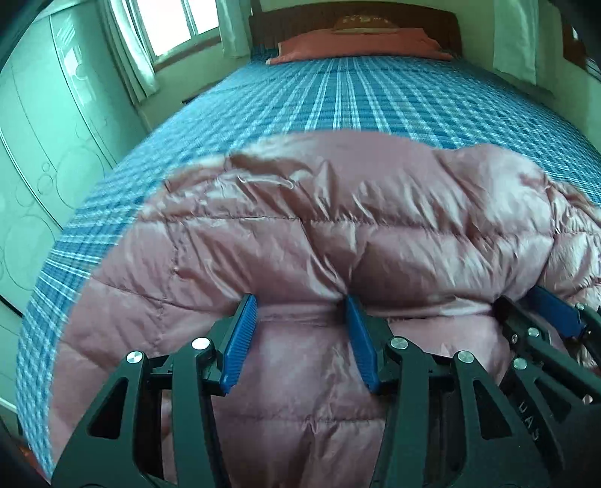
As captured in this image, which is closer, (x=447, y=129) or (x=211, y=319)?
(x=211, y=319)

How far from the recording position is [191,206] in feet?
0.458

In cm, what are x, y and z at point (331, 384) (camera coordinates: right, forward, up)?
(1.4, 9.3, -6.4)

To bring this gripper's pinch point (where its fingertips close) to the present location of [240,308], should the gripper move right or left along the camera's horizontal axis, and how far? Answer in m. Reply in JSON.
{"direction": "left", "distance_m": 0.028}

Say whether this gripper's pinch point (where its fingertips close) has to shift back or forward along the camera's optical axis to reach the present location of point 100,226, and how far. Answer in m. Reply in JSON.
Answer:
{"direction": "forward", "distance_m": 0.118}

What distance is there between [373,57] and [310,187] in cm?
104.2

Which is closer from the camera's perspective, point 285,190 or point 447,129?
point 285,190

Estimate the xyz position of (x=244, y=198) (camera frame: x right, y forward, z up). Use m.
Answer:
(-0.032, 0.132, 0.027)

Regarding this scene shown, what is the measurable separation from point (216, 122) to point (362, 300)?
0.444 meters

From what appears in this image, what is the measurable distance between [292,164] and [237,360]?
0.371ft

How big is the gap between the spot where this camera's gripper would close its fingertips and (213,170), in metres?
0.114

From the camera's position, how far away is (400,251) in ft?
0.353

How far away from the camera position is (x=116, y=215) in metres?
0.254

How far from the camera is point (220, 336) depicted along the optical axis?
82 mm

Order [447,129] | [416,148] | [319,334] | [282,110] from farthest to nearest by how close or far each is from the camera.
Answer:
[282,110], [447,129], [416,148], [319,334]

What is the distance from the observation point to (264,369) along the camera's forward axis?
10.1 centimetres

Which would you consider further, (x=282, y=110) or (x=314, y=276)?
(x=282, y=110)

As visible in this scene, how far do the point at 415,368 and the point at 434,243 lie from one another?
7.0 centimetres

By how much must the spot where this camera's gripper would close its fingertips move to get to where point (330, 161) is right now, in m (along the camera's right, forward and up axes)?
(0.019, 0.005, 0.085)

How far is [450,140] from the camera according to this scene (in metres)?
0.236

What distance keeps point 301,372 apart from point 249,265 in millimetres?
59

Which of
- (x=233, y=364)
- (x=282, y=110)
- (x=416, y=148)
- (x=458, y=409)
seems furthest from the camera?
(x=282, y=110)

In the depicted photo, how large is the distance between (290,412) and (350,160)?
0.458 ft

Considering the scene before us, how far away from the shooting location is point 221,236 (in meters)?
0.123

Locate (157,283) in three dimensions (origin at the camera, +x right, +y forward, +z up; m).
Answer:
(-0.086, 0.121, -0.024)

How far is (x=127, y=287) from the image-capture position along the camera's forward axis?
123mm

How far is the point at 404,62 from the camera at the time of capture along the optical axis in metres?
0.623
